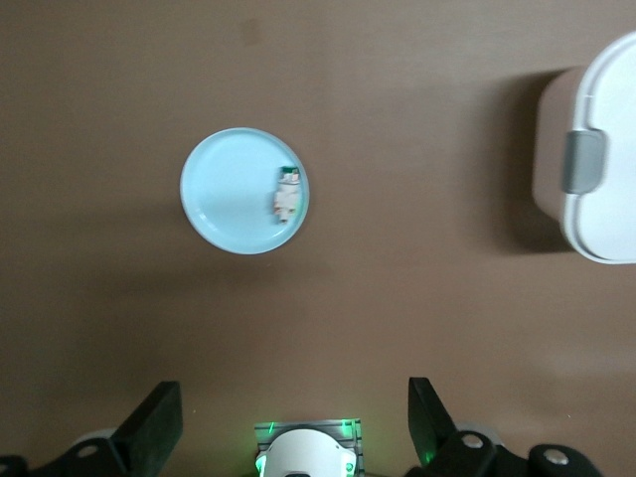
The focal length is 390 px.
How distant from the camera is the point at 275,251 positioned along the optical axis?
1.978 ft

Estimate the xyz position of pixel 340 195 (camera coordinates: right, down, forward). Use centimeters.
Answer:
(2.8, -7.0, 57.1)

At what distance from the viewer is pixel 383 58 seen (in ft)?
1.676

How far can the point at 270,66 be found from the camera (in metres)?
0.519

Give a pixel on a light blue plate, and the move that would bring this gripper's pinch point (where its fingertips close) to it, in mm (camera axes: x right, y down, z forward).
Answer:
[231,206], offset (-126, -117, 415)

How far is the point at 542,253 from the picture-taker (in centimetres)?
58.6

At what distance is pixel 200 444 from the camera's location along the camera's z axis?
0.732 metres

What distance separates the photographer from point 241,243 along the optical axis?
23.38 inches

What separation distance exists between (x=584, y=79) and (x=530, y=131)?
0.156 m

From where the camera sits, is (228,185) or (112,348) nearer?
(228,185)

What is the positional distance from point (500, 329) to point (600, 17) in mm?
456

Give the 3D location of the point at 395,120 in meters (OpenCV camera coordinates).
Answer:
(0.102, -0.170, 0.535)

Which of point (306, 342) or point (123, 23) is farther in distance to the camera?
point (306, 342)

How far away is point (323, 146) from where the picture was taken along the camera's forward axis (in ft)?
1.804

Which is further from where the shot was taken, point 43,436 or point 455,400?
point 43,436

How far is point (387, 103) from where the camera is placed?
529 millimetres

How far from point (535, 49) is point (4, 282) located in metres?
0.883

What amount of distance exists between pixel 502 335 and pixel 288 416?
402mm

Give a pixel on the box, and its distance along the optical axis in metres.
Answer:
(599,160), 0.393 metres
